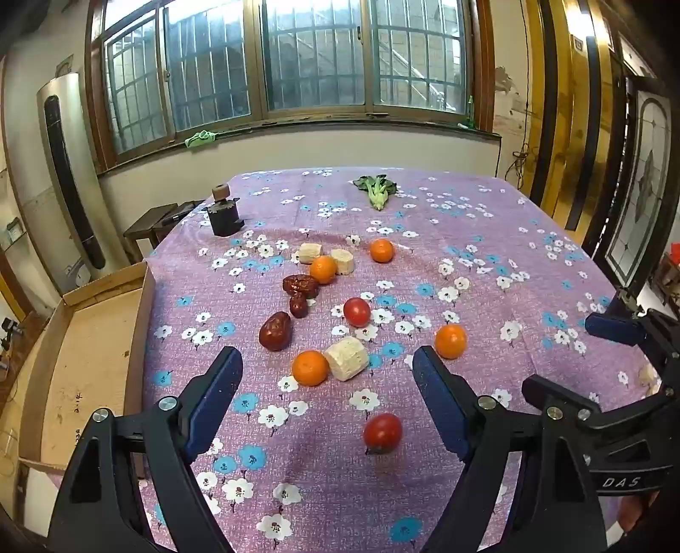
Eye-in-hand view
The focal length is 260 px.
<question>Estimate depth: the purple tablecloth at x=489, y=264. Use centimeters.</question>
<answer>approximately 35.6 centimeters</answer>
<question>What's the depth of the surface at x=347, y=423 in this frame in centimeters?</question>
<answer>approximately 19.7 centimeters</answer>
<question>Which sits closer to the camera, the surface at x=531, y=167 or the surface at x=350, y=437, in this frame?</question>
<answer>the surface at x=350, y=437</answer>
<question>distance from camera to the surface at x=259, y=370 in centimeters?</question>
<answer>approximately 24.4 centimeters</answer>
<question>From the camera's point of view, is the surface at x=403, y=86 or the surface at x=150, y=366 farther away?</question>
<answer>the surface at x=403, y=86</answer>
